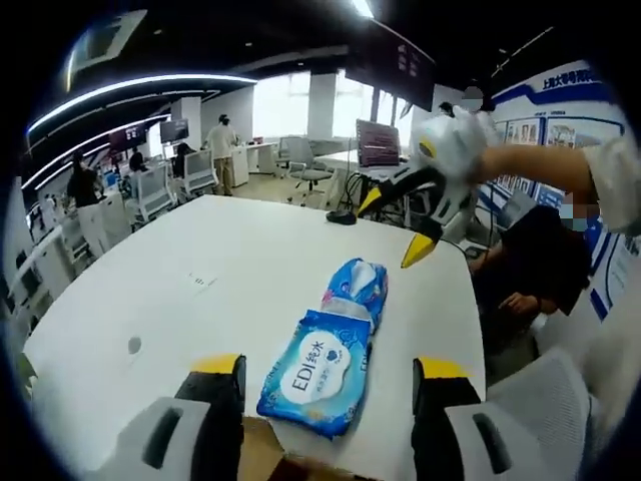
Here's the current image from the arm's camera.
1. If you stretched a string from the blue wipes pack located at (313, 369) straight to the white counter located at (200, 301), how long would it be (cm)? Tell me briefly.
That's roughly 27.7 cm.
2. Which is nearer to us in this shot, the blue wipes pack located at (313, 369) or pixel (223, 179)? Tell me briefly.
The blue wipes pack located at (313, 369) is nearer.
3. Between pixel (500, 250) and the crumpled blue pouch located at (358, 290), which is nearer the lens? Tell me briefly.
The crumpled blue pouch located at (358, 290) is the nearer one.
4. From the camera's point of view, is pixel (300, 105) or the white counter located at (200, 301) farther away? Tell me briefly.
Pixel (300, 105) is further away.
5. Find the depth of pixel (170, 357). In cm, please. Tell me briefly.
Maybe 25.0 cm.
